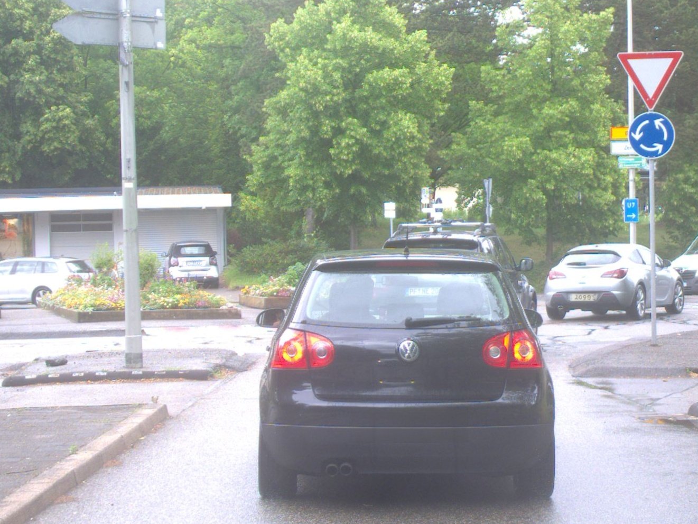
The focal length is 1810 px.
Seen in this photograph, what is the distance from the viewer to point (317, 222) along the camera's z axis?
67686 mm

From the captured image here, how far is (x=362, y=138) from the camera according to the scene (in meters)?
56.2

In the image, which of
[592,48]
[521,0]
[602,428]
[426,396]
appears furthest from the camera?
[521,0]

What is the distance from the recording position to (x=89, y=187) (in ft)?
239

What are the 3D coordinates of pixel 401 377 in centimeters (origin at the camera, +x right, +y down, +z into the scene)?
(29, 62, 980)

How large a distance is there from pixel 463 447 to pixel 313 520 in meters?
0.91

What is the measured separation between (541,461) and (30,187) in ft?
211

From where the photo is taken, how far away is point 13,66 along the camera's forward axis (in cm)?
7861

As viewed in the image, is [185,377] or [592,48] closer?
[185,377]

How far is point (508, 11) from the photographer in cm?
7262

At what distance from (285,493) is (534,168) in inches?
1992

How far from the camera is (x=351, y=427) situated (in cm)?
980

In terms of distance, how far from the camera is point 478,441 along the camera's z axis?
978 centimetres

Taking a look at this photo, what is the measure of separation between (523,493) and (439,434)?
4.01 ft

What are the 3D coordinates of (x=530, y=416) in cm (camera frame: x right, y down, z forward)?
(98, 83, 981)

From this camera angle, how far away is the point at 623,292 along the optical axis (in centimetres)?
3360

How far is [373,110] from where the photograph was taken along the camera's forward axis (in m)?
57.4

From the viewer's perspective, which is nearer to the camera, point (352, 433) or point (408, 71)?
point (352, 433)

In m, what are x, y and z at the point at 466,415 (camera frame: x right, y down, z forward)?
(0.63, 0.82, 9.74)

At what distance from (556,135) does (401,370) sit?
173 feet

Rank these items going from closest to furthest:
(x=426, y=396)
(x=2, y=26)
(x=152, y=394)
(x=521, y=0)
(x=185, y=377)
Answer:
(x=426, y=396) → (x=152, y=394) → (x=185, y=377) → (x=521, y=0) → (x=2, y=26)

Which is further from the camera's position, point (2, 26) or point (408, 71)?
point (2, 26)

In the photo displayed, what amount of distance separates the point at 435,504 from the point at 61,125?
69.6 metres
